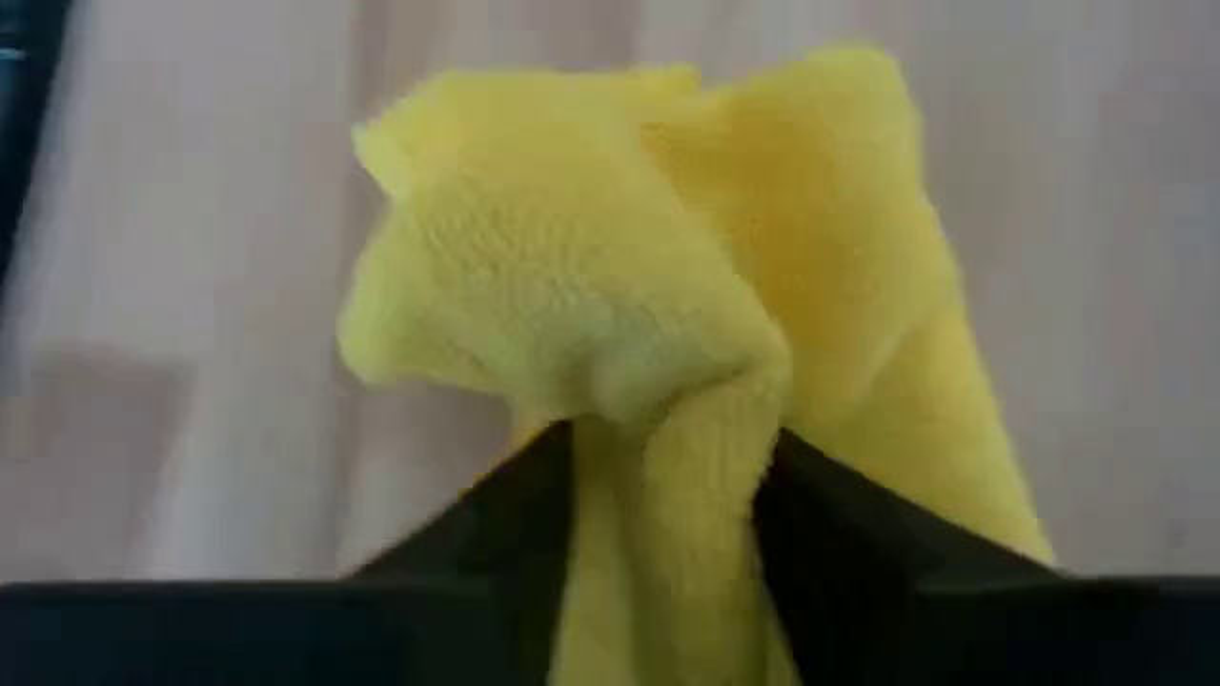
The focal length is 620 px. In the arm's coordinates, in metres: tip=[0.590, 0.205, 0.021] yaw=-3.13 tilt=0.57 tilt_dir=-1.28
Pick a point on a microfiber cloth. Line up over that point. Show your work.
Microfiber cloth: pixel (654, 263)
Where the gripper would land: (664, 450)
Error right in the image ≈ 0.001 m
Error up in the image ≈ 0.025 m
Image right, in the arm's axes = (cos(yaw), sin(yaw)) = (cos(-3.13), sin(-3.13)) = (-1.000, -0.012)
Image up, in the arm's axes = (-sin(yaw), cos(yaw)) = (0.012, -1.000)
Move = error right × image right + error up × image up = 0.001 × (-1.000, -0.012) + 0.025 × (0.012, -1.000) = (-0.001, -0.025) m
Target = tip + move = (0.590, 0.205) + (-0.001, -0.025) = (0.589, 0.180) m
Length of the move = √((-0.001)² + (-0.025)²) = 0.025 m
Lined up before the move (within 0.02 m)? 0.025 ≥ 0.02, so no
